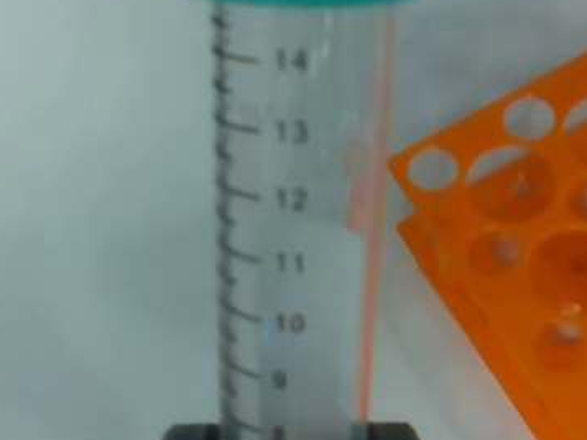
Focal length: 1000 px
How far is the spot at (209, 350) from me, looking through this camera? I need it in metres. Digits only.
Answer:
0.380
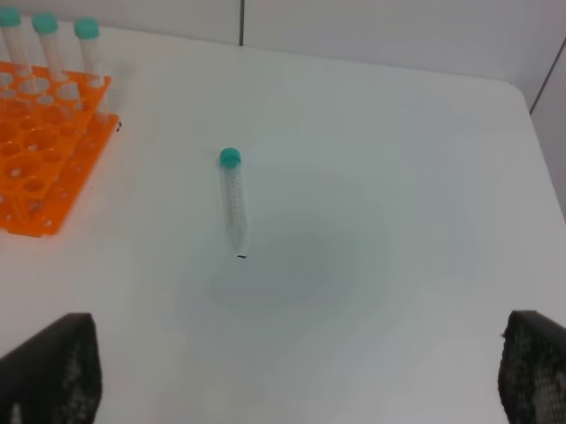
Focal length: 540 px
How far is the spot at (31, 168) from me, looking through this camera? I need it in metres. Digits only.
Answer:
0.458
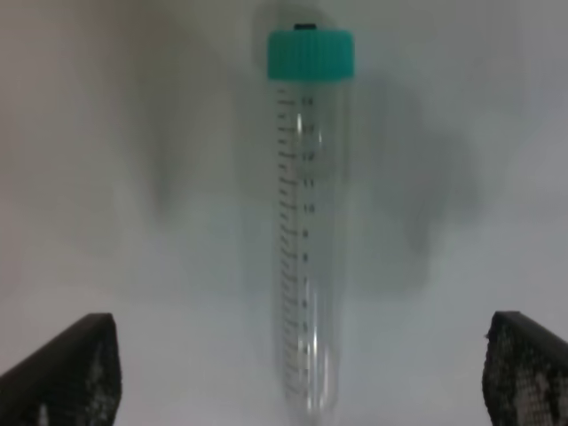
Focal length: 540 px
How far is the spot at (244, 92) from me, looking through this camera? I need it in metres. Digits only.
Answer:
0.149
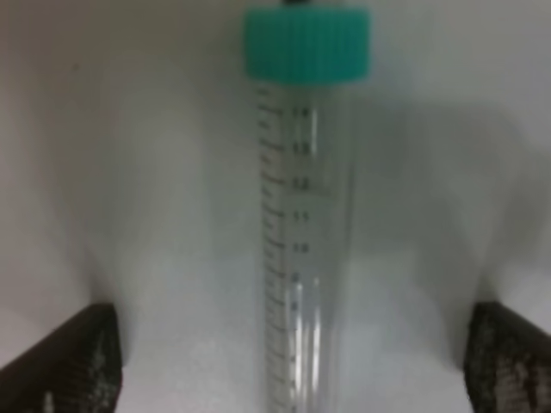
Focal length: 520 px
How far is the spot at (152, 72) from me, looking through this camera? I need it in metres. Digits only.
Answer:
0.106
